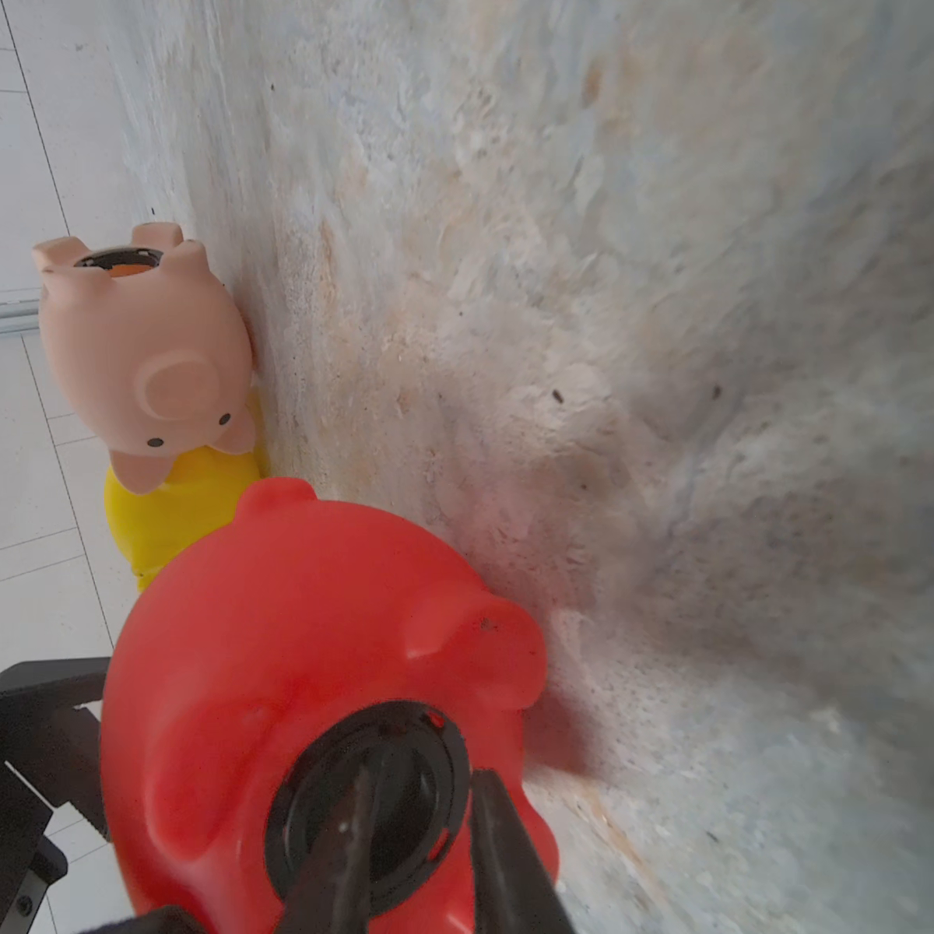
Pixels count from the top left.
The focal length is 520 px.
Operator: How far forward is the pink pig seen at column 140, row 319, measured from the fingertips along where the gripper points, in inches?
Robot: 7.7 inches
Operator: Check the wrist cam and decide if the hand goes up or down to aim at the pink pig seen at column 140, row 319.
Robot: up
Operator: Please report the left/right offset of the pink pig seen at column 140, row 319 from the gripper. I need it in inches.
Robot: left: 5.4 inches
